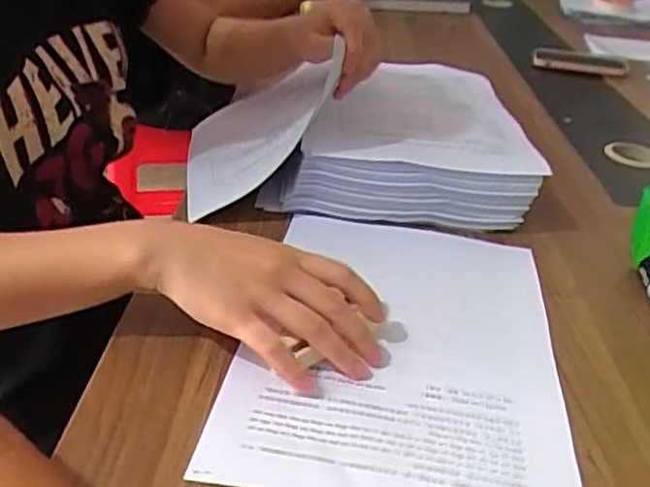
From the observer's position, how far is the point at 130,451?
0.354 metres

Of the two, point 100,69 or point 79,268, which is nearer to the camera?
point 79,268

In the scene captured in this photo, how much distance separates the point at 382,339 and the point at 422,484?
0.122m

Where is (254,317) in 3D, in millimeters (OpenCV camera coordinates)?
(-42, 45, 397)

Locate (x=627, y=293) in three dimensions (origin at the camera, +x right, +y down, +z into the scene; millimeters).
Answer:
(252, 42, 548)

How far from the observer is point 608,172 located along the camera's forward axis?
85.3cm

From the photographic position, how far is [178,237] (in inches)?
16.25

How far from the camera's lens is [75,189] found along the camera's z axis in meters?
0.625

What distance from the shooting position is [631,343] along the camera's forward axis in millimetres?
492

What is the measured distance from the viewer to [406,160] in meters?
0.576

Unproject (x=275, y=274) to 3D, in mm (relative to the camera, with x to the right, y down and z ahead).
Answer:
(-31, 19, 404)

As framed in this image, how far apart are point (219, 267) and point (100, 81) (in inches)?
14.19

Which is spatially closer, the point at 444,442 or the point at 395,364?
the point at 444,442

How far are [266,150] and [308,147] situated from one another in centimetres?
7.0

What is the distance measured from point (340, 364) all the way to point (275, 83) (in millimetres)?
488

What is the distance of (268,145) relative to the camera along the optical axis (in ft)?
2.079

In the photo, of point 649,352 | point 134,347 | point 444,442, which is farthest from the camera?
point 649,352

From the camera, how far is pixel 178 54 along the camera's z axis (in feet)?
2.679

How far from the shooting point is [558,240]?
0.627 meters

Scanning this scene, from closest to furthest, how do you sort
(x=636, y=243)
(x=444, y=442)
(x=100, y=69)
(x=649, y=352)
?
(x=444, y=442), (x=649, y=352), (x=636, y=243), (x=100, y=69)

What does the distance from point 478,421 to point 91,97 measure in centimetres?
47.6

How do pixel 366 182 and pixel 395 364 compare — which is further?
pixel 366 182

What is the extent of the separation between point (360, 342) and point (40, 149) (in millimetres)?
351
